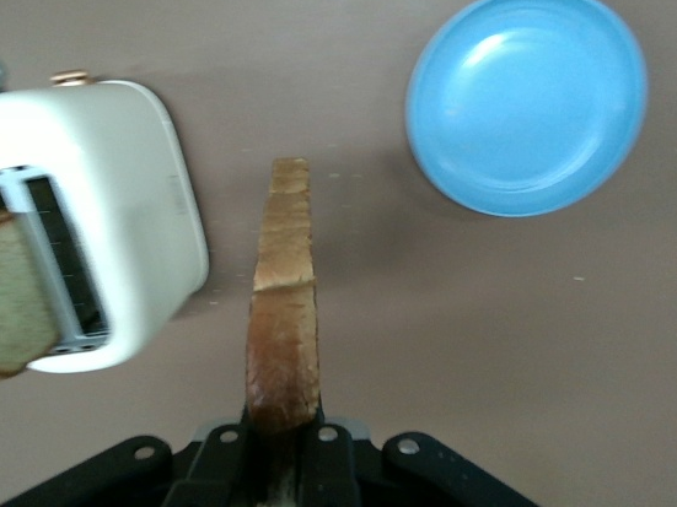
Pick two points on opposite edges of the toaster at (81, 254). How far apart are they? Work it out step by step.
True size ≈ 21.3 cm
Edge pixels: (32, 89), (114, 363)
Size in pixels = √((114 − 32)² + (363 − 89)²) = 286 px
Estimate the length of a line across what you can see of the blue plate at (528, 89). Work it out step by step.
True size ≈ 20.5 cm
Edge pixels: (407, 101), (645, 101)
Size in pixels = 645 − 407 = 238 px
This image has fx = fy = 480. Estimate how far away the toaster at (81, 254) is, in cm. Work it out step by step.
Depth = focal length × true size ÷ size in pixels = 480 × 21.3 ÷ 286 = 35.7 cm
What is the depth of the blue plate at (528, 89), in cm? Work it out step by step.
Depth = focal length × true size ÷ size in pixels = 480 × 20.5 ÷ 238 = 41.3 cm
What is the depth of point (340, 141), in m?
0.467
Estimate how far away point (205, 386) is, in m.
0.569
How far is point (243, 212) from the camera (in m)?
0.499
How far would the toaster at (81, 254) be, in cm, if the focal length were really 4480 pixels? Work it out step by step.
Depth = focal length × true size ÷ size in pixels = 4480 × 21.3 ÷ 286 = 333.7 cm
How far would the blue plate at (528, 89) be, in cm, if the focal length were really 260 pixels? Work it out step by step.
Depth = focal length × true size ÷ size in pixels = 260 × 20.5 ÷ 238 = 22.4 cm
